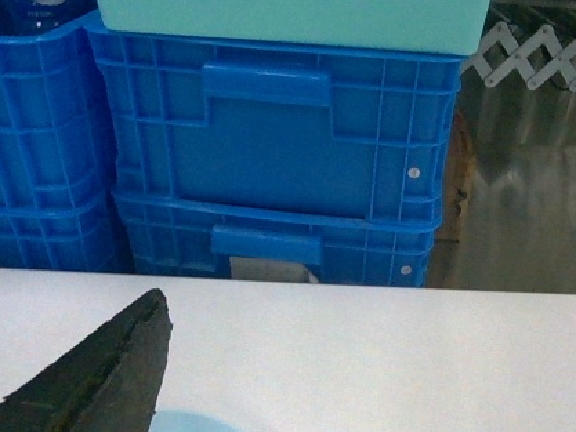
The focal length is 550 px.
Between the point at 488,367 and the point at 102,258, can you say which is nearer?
the point at 488,367

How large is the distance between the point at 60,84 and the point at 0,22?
47.2 centimetres

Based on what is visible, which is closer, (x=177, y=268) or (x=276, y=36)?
(x=276, y=36)

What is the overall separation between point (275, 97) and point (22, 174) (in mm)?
229

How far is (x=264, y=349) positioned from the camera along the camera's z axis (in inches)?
17.57

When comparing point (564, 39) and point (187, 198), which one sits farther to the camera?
point (564, 39)

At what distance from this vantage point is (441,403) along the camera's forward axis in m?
0.40

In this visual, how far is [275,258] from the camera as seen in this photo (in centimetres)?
53.5

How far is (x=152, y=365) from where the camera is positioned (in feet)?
0.31

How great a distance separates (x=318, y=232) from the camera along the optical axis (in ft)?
1.71

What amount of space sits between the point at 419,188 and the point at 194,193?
0.21 metres

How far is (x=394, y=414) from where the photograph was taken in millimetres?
392

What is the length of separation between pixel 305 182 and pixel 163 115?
0.14 metres

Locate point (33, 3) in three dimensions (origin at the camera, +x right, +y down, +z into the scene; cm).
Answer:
(-32.6, -27.5, 73.7)

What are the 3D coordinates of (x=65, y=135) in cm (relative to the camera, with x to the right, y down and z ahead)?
(-18.6, -6.8, 48.6)

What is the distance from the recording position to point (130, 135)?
508 millimetres

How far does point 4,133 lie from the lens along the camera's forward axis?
0.48 meters

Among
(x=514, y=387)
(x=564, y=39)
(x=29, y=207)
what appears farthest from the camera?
(x=564, y=39)

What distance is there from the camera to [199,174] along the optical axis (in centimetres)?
51.5

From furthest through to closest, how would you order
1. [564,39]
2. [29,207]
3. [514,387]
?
[564,39] > [29,207] > [514,387]

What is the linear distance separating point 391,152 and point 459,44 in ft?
0.35

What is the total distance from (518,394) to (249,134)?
0.30 meters

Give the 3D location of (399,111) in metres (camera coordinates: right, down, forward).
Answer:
(0.093, -0.087, 0.449)
